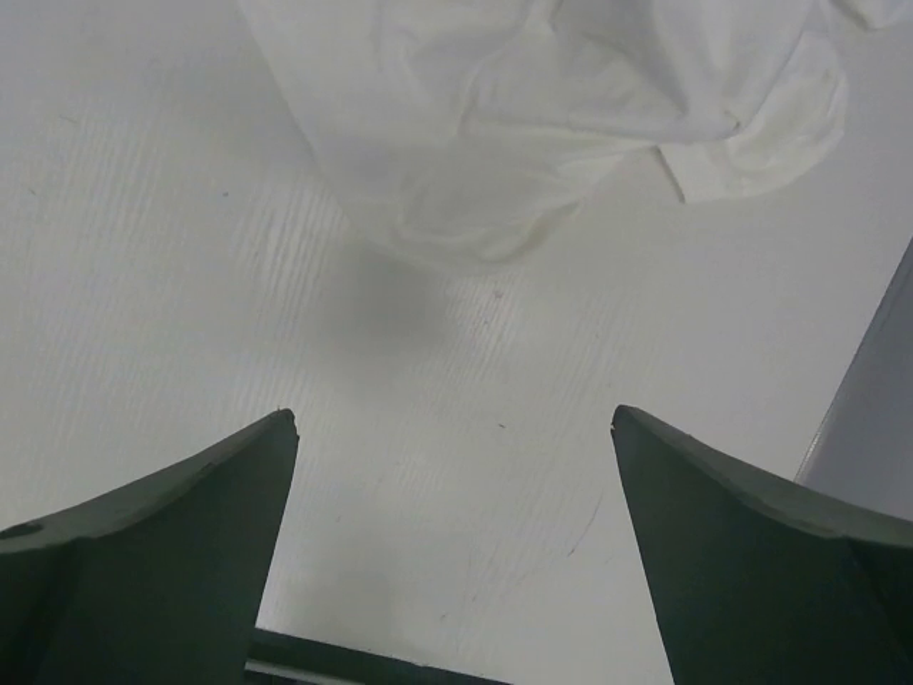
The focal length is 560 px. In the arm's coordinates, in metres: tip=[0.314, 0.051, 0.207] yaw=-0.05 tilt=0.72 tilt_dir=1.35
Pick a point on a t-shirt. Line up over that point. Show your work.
T-shirt: pixel (544, 114)
Spot straight below the gripper: (410, 319)
Offset right in the image ≈ 0.079 m
Offset up in the image ≈ 0.120 m
Image right, in the arm's axes = (cos(yaw), sin(yaw)) = (cos(-0.05), sin(-0.05)) = (0.999, -0.050)
Image up, in the arm's axes = (-sin(yaw), cos(yaw)) = (0.050, 0.999)
Move = offset right * image right + offset up * image up = 0.079 * (0.999, -0.050) + 0.120 * (0.050, 0.999) = (0.085, 0.116) m
New position = tip + move = (0.314, 0.051) + (0.085, 0.116) = (0.399, 0.167) m
Distance to move = sqrt(0.085^2 + 0.116^2) = 0.144 m
Lined up before the move (within 0.02 m)? 0.144 >= 0.02, so no
